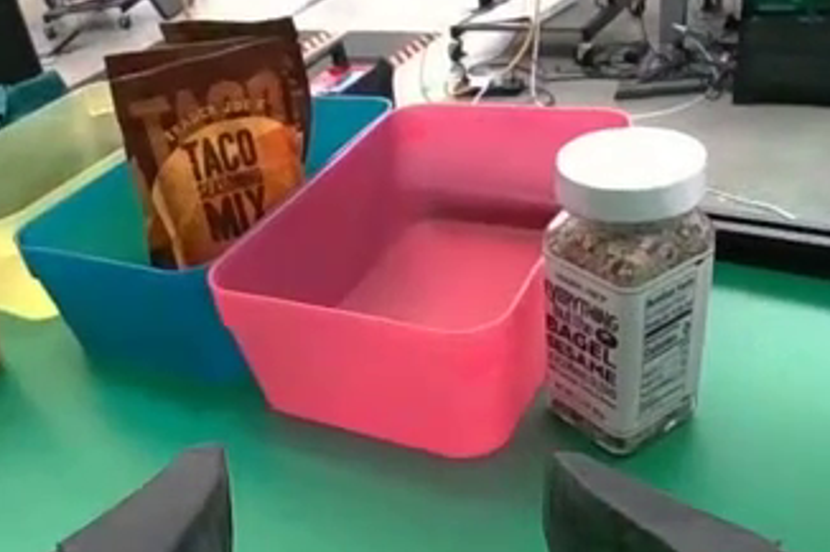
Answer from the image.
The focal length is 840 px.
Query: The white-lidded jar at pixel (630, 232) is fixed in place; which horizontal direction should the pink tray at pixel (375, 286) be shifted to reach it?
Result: right
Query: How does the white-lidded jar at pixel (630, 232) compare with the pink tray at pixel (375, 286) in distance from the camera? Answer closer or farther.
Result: closer
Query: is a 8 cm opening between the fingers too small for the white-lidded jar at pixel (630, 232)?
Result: no
